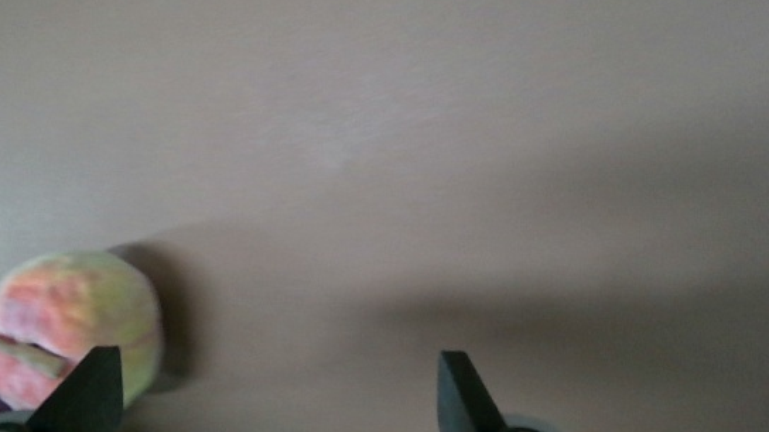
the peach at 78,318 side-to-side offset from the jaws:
Left: 0.088 m
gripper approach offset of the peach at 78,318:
0.059 m
